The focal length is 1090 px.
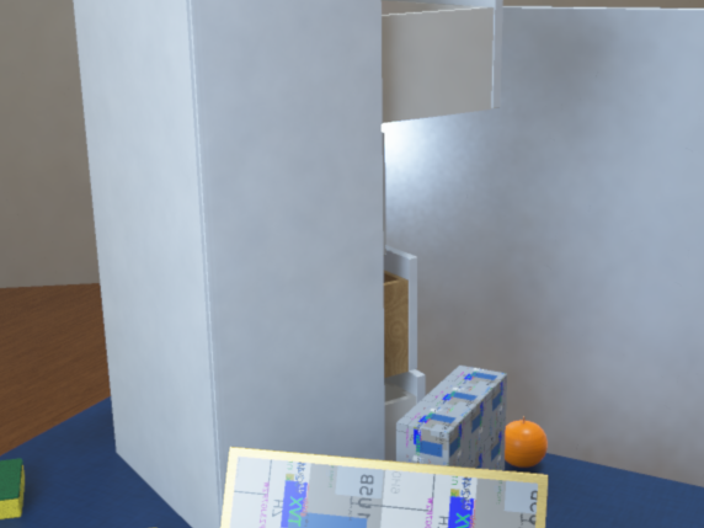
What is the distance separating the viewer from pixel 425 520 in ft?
3.534

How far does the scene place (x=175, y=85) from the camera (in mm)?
1142

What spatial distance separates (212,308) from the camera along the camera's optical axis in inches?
46.43

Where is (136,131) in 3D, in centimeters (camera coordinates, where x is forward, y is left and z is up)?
(125.6, 24.9, 15.3)

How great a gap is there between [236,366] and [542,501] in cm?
36.9

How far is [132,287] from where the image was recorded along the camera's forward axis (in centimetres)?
135.8

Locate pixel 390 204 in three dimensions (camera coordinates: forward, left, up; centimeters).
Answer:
(192.0, -6.8, 10.3)

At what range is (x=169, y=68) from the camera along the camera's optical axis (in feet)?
3.764

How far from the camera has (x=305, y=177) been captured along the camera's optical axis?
1207mm

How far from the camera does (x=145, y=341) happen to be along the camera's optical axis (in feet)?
4.436

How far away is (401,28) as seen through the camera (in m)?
1.246

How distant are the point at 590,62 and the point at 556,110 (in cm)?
9.0

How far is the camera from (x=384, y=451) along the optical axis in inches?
53.79

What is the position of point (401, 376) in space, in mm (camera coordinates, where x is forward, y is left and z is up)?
(1411, -65, -145)
